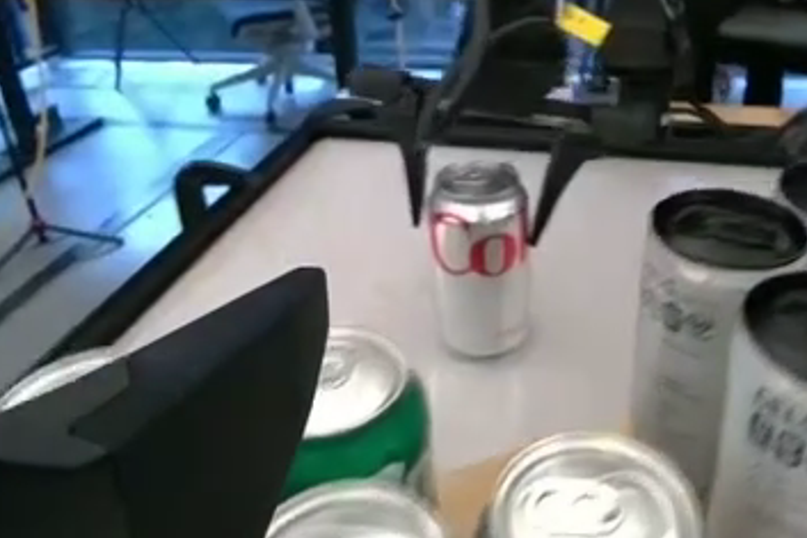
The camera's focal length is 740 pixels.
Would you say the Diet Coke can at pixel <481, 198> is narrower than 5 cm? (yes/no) no
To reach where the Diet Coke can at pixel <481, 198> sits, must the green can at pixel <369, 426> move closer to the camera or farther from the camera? farther
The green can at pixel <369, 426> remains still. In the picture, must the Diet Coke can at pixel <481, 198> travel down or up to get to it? down
